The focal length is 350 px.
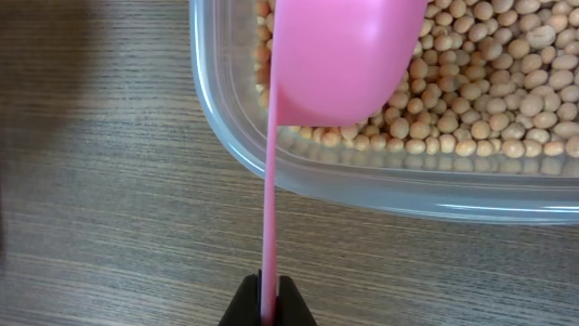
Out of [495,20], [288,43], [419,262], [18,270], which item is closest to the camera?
[288,43]

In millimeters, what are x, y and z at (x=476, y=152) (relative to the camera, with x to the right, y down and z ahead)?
(73, -4, 141)

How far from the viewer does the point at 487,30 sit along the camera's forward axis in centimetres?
13.9

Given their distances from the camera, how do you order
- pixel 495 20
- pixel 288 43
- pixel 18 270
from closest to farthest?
pixel 288 43 → pixel 495 20 → pixel 18 270

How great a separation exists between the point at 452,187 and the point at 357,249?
8.4 cm

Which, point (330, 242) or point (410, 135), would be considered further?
point (330, 242)

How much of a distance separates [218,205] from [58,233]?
9.9 cm

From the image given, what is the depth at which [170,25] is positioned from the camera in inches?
6.76

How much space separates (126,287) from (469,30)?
211mm

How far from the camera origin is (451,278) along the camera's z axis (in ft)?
0.565

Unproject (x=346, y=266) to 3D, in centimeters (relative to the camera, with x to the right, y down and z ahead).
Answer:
(2.9, 5.2, 17.7)

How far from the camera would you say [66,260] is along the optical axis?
0.196 m

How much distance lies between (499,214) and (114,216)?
18.0 cm

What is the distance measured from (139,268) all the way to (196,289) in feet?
0.115

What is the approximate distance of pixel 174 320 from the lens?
19.3 centimetres

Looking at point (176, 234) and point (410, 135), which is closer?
point (410, 135)

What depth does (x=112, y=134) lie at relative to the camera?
18.3 centimetres

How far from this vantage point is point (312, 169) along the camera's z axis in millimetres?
104

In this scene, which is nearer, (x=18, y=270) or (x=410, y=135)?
(x=410, y=135)

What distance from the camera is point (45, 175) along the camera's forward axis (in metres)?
0.191

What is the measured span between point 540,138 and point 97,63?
203mm

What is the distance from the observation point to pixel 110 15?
17.4 cm

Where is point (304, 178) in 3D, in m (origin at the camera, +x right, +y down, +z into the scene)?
(0.004, 0.004, 0.102)
